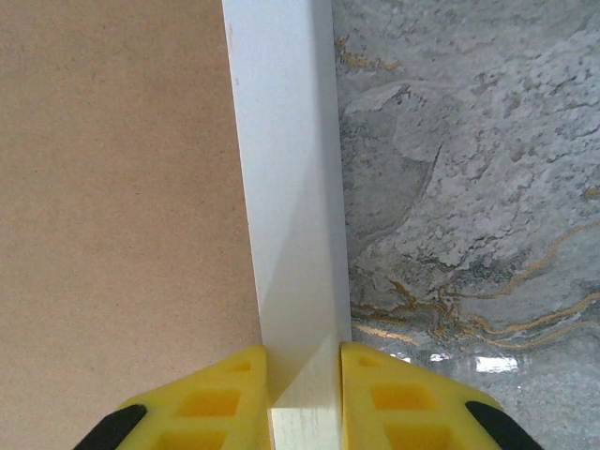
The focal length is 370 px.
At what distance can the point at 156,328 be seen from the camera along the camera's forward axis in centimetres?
12.4

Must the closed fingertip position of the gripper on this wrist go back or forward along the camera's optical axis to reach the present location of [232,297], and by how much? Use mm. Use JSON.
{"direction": "forward", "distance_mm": 20}

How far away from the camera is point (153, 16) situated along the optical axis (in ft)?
0.329

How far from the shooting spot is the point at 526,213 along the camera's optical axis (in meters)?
0.090

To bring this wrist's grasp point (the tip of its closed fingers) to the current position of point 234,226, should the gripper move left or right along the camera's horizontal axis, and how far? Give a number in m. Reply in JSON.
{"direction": "left", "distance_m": 0.021}

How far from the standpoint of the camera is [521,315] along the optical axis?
9.6cm

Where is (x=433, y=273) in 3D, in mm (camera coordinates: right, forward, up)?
(36, 99, -13)

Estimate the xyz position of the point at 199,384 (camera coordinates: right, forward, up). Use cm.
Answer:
(-2.0, 7.2, -3.1)

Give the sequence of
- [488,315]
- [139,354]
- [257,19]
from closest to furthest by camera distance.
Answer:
1. [257,19]
2. [488,315]
3. [139,354]

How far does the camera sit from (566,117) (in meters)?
0.083

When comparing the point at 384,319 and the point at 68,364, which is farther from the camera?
the point at 68,364

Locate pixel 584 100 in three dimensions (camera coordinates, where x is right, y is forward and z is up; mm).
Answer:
(64, 82, 28)

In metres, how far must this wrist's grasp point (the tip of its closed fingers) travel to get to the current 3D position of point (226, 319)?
0.034

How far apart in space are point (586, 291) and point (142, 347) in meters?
0.135

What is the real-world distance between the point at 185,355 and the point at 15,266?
73 mm

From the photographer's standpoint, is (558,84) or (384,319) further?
(384,319)

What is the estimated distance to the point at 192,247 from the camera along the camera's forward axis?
0.113 meters

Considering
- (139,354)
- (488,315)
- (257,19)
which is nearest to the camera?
(257,19)

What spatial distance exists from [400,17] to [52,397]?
0.602 feet

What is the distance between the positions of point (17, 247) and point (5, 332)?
38 millimetres

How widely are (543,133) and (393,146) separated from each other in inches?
1.36

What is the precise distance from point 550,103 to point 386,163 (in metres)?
0.039

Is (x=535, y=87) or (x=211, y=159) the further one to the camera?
(x=211, y=159)

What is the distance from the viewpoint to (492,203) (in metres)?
0.092

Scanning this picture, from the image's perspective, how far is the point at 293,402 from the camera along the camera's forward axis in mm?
91

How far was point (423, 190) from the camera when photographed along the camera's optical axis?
0.312 feet

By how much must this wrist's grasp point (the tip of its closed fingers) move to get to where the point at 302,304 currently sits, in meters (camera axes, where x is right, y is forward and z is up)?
(-0.001, -0.008, 0.017)
